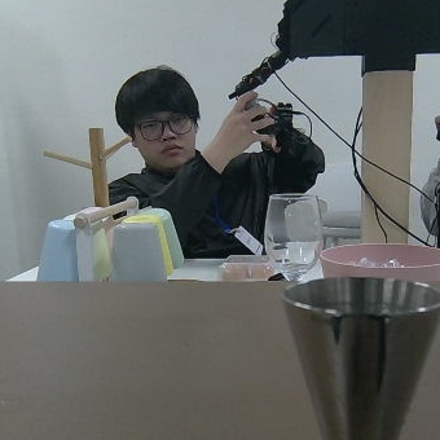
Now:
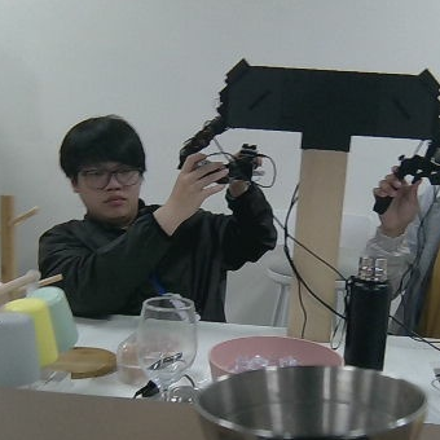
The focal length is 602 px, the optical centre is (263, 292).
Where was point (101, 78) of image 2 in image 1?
[124, 48]
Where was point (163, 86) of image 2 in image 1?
[186, 51]
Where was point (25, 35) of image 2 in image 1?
[45, 12]
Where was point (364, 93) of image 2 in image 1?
[426, 9]
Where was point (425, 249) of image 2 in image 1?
out of view
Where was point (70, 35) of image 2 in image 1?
[90, 8]
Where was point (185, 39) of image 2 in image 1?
[205, 2]
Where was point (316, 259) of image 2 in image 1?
[387, 180]
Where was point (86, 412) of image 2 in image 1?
[238, 292]
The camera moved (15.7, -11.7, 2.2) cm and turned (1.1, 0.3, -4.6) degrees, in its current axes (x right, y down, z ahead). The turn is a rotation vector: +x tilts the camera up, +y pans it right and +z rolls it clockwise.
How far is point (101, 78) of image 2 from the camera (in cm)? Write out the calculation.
In image 1: (124, 48)
Lens distortion: small
With the camera's turn undone = (124, 48) rotated by (-1.1, -0.3, 4.6) degrees = (141, 51)
Shift in x = 141 - 101 = 40 px
Pixels from centre = 141 - 263 = -122 px
Depth = (focal length * move right - pixels from centre * move ahead) / shift = (602 * 15.7 - (-122) * 2.2) / 40 = (9451.4 - (-268.4)) / 40 = 9719.8 / 40 = 243.0 cm
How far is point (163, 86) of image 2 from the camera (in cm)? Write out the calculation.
In image 1: (186, 51)
Lens distortion: small
With the camera's turn undone = (186, 51) rotated by (-1.1, -0.3, 4.6) degrees = (202, 59)
Shift in x = 202 - 163 = 39 px
Pixels from centre = 202 - 263 = -61 px
Depth = (focal length * move right - pixels from centre * move ahead) / shift = (602 * 15.7 - (-61) * 2.2) / 39 = (9451.4 - (-134.2)) / 39 = 9585.6 / 39 = 245.8 cm
